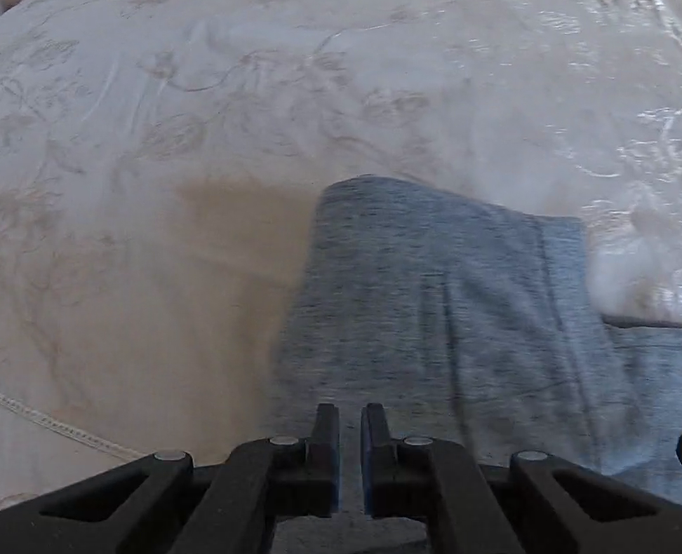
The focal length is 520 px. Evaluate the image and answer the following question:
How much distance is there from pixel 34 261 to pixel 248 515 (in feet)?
1.005

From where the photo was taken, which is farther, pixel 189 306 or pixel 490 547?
pixel 189 306

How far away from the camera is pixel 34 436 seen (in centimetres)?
24.9

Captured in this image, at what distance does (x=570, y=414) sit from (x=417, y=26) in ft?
1.329

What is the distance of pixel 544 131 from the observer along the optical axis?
409mm

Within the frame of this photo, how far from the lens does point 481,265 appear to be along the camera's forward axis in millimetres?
273

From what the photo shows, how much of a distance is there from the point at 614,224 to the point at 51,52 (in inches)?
21.06

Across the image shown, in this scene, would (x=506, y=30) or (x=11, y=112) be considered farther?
(x=506, y=30)

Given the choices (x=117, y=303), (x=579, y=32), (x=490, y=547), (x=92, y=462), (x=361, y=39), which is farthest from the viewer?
(x=579, y=32)

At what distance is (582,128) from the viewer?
419 mm

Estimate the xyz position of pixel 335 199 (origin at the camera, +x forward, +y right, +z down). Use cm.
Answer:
(27.8, -0.3, -4.2)

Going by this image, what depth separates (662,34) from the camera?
1.880 ft

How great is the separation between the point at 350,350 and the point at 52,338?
18.4 cm

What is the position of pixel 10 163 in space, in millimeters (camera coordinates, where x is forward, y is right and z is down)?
(350, -264, -93)

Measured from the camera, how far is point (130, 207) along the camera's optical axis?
33.7cm

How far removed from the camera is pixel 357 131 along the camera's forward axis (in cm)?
38.9

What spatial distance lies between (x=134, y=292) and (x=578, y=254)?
27.5cm

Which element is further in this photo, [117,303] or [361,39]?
[361,39]

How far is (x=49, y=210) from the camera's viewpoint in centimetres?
33.0

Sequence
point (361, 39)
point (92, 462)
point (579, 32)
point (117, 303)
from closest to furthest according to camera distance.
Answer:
point (92, 462) < point (117, 303) < point (361, 39) < point (579, 32)

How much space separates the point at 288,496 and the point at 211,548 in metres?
0.034

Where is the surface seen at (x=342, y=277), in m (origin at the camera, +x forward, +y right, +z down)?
(0.262, 0.001, 0.000)

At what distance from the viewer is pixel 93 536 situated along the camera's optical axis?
0.203 feet
